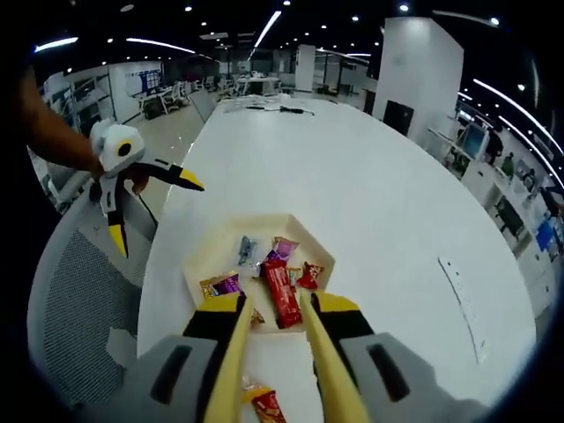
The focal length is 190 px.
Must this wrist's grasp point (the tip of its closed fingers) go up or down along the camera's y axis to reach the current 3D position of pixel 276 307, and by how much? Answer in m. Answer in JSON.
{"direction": "down", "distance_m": 0.072}

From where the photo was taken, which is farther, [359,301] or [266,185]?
[266,185]

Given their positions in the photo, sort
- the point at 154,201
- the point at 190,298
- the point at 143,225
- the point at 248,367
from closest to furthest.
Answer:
the point at 248,367, the point at 190,298, the point at 143,225, the point at 154,201

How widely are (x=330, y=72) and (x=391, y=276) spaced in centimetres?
641.7

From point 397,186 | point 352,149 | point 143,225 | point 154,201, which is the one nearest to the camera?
point 143,225

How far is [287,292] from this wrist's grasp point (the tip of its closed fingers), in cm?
10.9

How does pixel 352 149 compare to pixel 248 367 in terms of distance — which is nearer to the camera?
pixel 248 367

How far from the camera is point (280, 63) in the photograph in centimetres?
441.1

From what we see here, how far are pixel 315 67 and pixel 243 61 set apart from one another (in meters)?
2.303

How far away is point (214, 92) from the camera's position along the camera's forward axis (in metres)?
4.701

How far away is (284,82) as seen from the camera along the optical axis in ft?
15.546

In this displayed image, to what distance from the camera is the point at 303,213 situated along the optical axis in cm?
37.0

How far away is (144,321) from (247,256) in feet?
0.655

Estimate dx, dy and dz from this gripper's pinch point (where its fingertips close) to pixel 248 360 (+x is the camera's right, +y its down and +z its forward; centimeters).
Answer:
(-4.9, 12.9, 4.9)

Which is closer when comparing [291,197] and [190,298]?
[190,298]

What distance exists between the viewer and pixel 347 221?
1.181ft

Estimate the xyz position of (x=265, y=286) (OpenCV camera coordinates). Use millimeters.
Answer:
(-19, 104, 250)

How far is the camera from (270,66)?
4.452 metres

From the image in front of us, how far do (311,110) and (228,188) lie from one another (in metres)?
0.950

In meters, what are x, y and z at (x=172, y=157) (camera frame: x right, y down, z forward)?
(-1.540, -0.812, 2.270)

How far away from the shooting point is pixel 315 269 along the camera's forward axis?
10.22 inches

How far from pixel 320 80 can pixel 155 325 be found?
6.633m

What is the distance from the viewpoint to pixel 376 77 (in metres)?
2.283

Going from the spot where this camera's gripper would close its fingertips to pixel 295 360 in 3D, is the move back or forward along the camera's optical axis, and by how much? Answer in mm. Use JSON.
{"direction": "forward", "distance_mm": 51}

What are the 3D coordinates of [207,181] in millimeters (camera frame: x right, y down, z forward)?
(-181, -82, 439)

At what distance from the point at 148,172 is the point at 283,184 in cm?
29.8

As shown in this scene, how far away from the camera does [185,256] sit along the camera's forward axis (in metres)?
0.282
